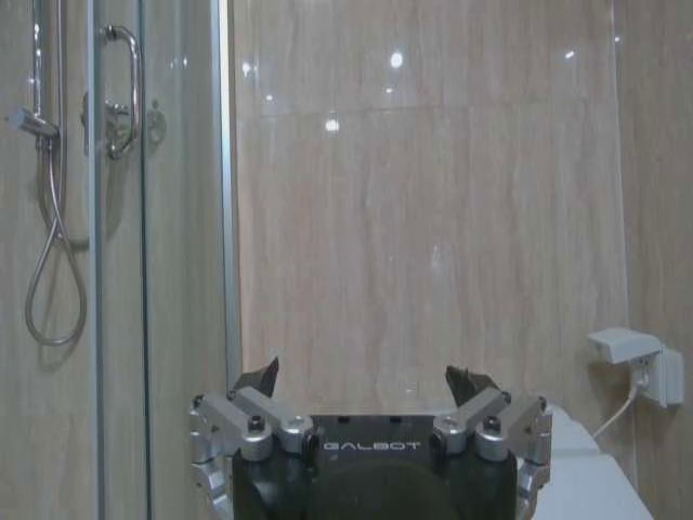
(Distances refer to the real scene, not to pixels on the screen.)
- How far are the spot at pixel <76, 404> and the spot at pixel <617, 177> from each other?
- roughly 1606 mm
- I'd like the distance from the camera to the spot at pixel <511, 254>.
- roughly 1000 mm
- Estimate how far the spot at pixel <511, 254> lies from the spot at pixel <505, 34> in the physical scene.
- roughly 471 mm
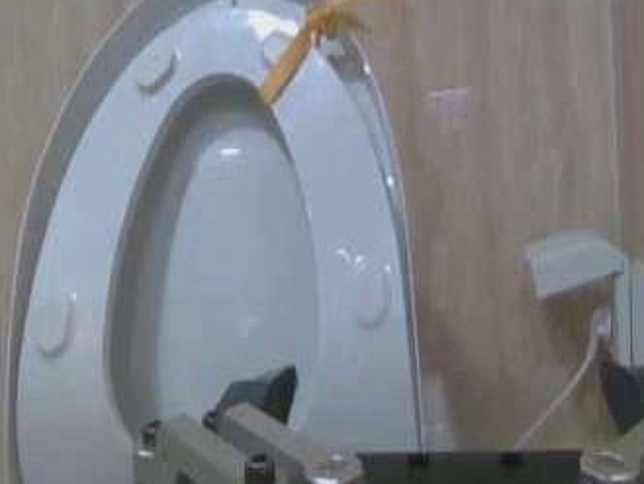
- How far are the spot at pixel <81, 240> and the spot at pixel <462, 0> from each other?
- roughly 580 mm
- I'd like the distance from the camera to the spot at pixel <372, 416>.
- roughly 588 mm
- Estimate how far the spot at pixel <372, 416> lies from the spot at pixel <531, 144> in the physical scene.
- roughly 495 mm
